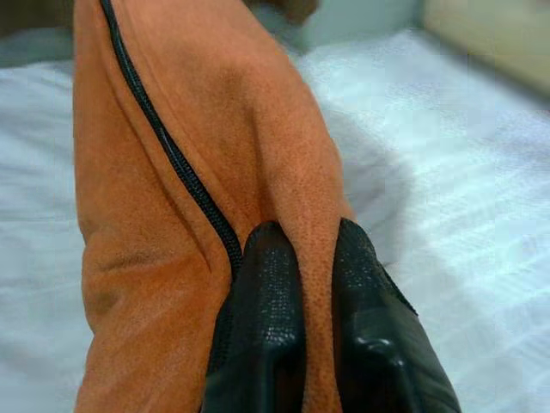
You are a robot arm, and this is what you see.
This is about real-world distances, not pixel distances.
how far between point (430,243) and point (455,121)

Roughly 32.2 cm.

Judge whether point (180,92) lies more than 5 cm away from the camera. Return a boolean.

True

Q: distance between point (180,92) and point (179,151)?

Roughly 2.3 cm.

Is point (268,120) more distant from the camera than 17 cm? Return a boolean.

False

